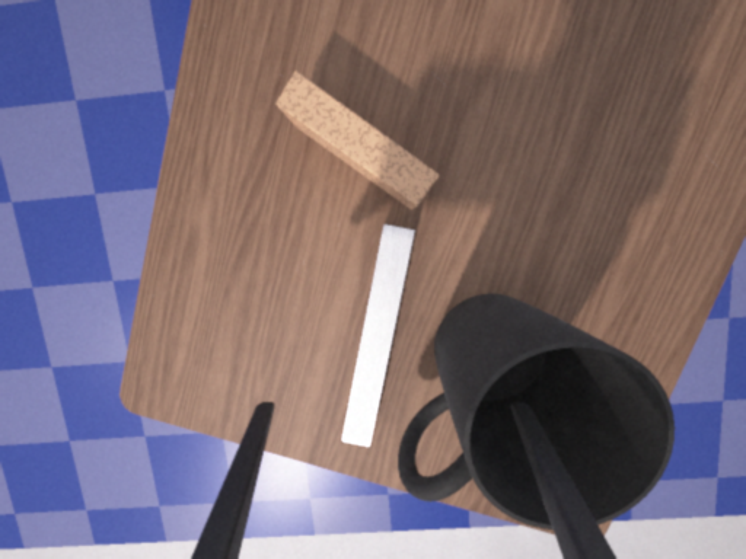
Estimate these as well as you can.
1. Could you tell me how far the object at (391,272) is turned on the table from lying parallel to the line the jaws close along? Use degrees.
About 80 deg
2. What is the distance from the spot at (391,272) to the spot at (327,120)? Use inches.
About 3 inches
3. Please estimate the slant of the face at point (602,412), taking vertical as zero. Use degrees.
About 1 deg
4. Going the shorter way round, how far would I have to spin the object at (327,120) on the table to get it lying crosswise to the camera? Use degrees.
About 35 deg
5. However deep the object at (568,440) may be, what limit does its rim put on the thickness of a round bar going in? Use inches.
About 3 inches
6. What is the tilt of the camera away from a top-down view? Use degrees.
About 9 deg
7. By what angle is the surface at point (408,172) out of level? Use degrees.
About 0 deg
